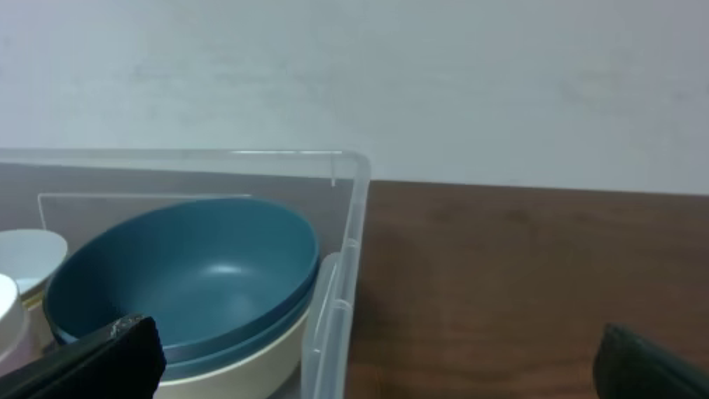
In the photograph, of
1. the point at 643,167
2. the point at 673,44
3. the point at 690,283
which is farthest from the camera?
the point at 643,167

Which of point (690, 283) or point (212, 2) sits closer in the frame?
point (690, 283)

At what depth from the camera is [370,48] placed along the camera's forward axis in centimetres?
55.0

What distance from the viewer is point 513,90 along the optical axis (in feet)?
1.778

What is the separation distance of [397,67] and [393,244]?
21.8 centimetres

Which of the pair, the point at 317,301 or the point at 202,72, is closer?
the point at 317,301

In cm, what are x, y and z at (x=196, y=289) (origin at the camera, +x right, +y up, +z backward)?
(-11.8, -6.7, -34.8)

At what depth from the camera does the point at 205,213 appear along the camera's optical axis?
1.164ft

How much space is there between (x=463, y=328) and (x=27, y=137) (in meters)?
0.719

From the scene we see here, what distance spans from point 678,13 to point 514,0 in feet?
0.588

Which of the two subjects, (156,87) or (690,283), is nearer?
(690,283)

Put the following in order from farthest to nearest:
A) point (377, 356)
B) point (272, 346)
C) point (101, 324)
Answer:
point (377, 356) → point (101, 324) → point (272, 346)

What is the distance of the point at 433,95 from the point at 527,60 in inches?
4.60

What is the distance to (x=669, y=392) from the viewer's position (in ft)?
0.228

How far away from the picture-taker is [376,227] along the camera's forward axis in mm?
534

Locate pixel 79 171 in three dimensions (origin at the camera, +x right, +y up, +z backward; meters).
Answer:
(-0.225, 0.023, -0.378)

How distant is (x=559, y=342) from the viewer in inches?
14.06

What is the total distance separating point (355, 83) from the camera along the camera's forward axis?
1.877ft

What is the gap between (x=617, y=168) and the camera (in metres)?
0.566

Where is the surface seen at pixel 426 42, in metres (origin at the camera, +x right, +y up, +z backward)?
(0.087, 0.187, -0.536)

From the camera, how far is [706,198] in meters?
0.564

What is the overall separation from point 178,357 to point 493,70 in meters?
0.462

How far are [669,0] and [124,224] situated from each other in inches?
22.89
